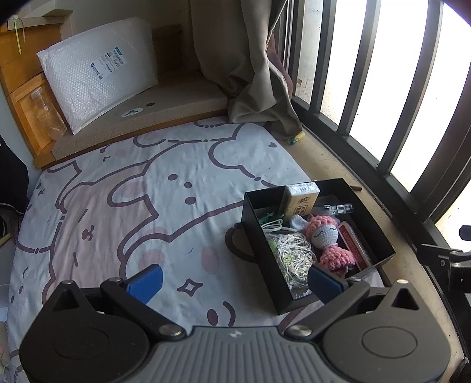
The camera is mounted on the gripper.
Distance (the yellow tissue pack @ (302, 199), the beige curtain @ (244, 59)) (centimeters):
47.8
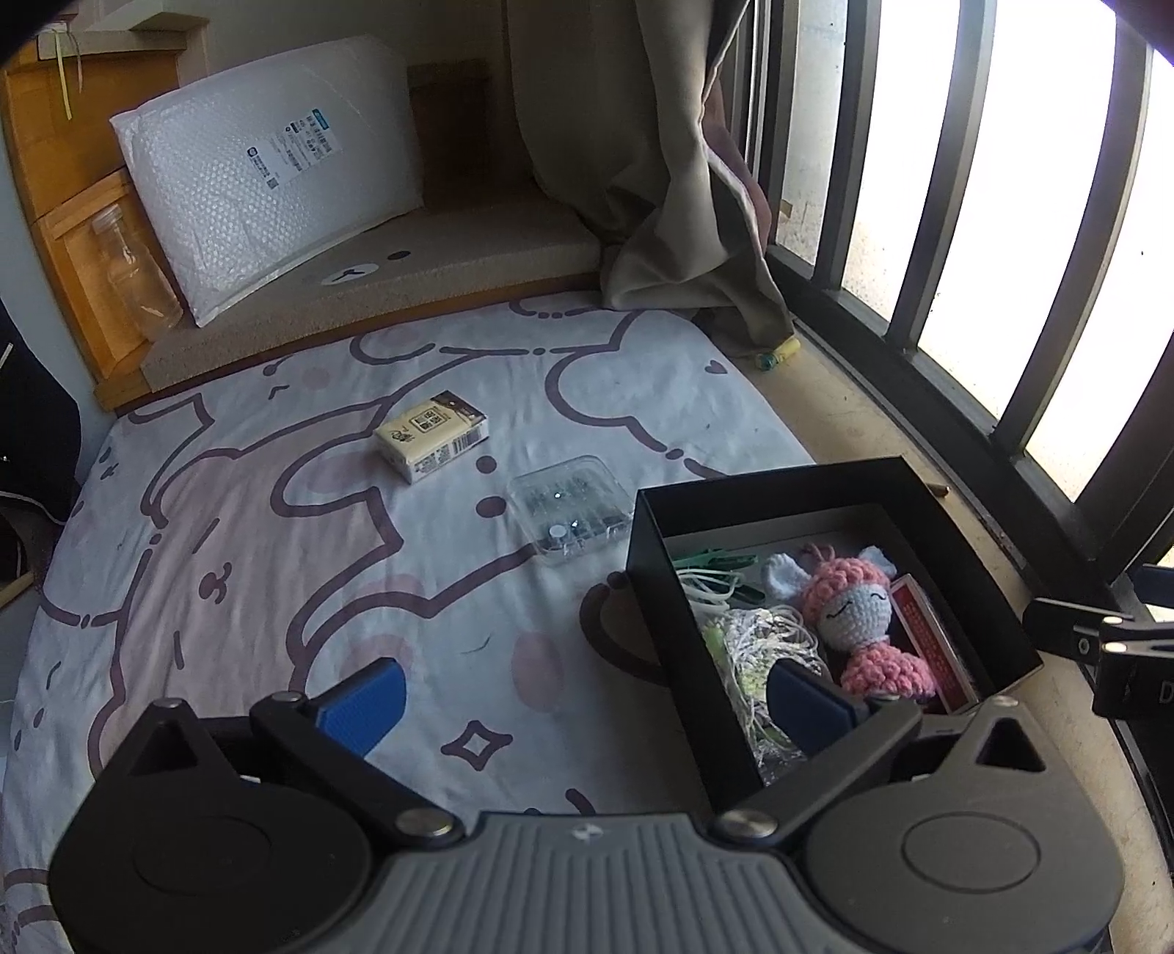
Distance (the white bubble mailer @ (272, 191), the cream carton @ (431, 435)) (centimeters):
45.3
